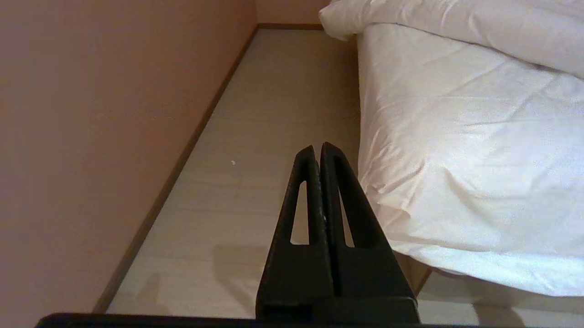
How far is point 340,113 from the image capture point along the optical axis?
151.8cm

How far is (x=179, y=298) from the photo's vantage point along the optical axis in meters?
0.874

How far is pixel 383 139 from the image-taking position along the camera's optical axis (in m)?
0.546

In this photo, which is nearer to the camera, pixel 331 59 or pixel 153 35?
pixel 153 35

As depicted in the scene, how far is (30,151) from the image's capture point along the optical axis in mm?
597

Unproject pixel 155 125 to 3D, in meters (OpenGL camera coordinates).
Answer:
(-0.483, 0.148, -1.047)

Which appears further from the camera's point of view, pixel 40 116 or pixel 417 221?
pixel 40 116

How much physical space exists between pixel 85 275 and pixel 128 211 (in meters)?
0.220

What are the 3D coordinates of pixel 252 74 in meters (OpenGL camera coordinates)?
(-0.243, 0.580, -1.835)

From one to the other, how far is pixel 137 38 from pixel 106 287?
0.750 m

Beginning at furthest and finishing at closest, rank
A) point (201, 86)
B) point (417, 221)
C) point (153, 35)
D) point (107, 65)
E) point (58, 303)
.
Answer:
point (201, 86) → point (153, 35) → point (107, 65) → point (58, 303) → point (417, 221)

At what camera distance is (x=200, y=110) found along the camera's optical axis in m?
1.405

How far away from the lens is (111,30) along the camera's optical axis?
2.611 ft

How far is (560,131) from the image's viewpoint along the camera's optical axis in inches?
18.97

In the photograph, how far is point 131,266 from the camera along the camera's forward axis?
0.946 meters

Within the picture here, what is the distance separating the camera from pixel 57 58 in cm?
64.4

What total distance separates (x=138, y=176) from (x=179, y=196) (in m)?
0.215

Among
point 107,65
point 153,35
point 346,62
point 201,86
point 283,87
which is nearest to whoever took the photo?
point 107,65

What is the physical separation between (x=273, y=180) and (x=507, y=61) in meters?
0.831

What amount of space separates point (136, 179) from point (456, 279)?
100.0 centimetres

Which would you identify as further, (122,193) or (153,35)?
(153,35)

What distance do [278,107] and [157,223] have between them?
0.832 metres

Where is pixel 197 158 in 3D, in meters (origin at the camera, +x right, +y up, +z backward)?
(-0.415, 0.039, -1.302)
